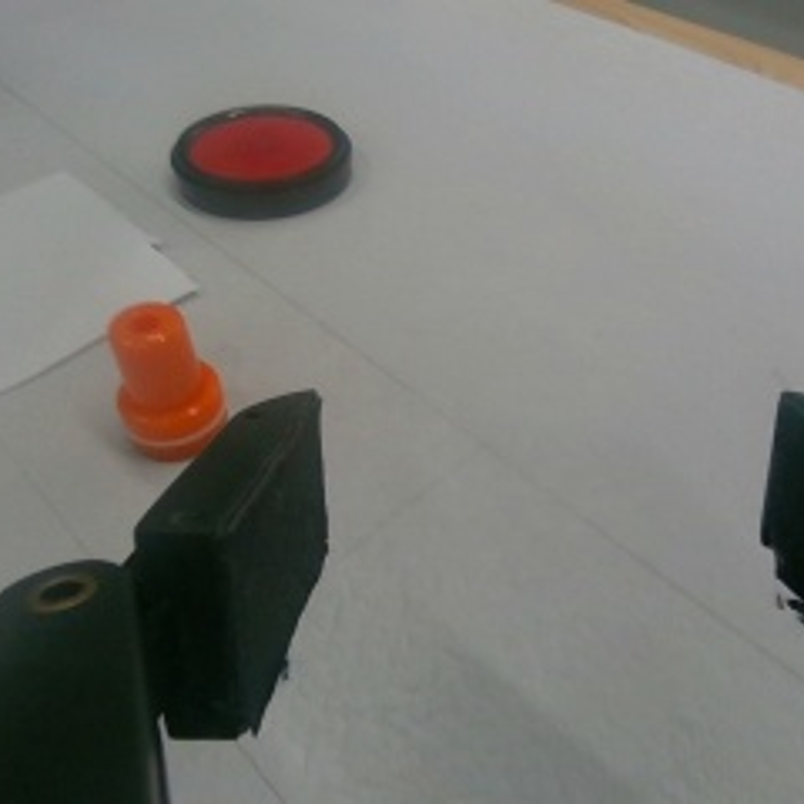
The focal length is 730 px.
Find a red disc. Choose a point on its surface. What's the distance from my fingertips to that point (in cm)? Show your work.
Where the fingertips would meet: at (538, 443), depth ≈ 11.2 cm
Red disc: at (259, 145), depth ≈ 28.8 cm
Forward = object depth - fingertip depth = 28.8 - 11.2 = 17.6 cm
Right of the fingertips ≈ -9.7 cm
Down from the fingertips ≈ -10.8 cm
Distance = √(forward² + right² + down²) = √(17.6² + (-9.7)² + (-10.8)²) = 22.8 cm
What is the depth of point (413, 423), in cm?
20.6
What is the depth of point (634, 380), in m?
0.221
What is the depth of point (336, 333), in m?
0.230
